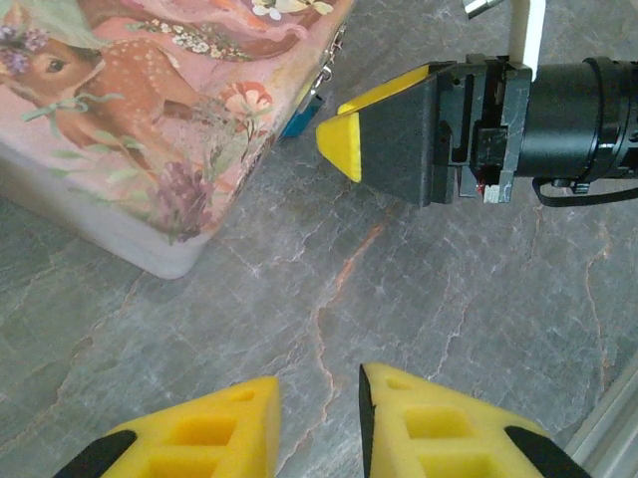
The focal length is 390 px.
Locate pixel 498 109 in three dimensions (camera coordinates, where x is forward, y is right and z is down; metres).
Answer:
(0.169, 0.080, -0.057)

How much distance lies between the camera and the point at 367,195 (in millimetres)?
259

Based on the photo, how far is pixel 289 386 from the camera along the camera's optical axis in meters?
0.205

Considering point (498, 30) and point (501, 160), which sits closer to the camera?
point (501, 160)

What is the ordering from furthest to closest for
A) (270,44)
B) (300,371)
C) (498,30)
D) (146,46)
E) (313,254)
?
(498,30) > (313,254) > (300,371) > (270,44) > (146,46)

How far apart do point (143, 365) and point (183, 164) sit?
0.352ft

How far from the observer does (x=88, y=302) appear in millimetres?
181

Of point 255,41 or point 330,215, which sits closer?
point 255,41

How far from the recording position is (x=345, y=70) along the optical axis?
0.283 metres

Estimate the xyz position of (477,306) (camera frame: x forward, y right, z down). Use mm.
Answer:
(269, 112, 46)

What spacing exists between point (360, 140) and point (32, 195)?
141mm

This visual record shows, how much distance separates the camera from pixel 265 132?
0.142 meters

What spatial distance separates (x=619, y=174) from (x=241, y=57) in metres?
0.184

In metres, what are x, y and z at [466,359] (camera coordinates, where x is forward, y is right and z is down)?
(0.253, 0.098, 0.078)

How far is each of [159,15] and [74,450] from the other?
0.178 metres

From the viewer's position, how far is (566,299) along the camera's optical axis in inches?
12.01

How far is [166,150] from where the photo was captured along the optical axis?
126 mm

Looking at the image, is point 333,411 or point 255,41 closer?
point 255,41

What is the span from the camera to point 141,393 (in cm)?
17.9

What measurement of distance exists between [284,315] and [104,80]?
5.49 inches

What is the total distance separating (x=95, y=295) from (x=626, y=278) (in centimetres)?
41.0

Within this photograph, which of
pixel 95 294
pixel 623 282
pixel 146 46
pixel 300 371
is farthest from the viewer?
pixel 623 282

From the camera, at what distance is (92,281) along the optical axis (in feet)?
0.604
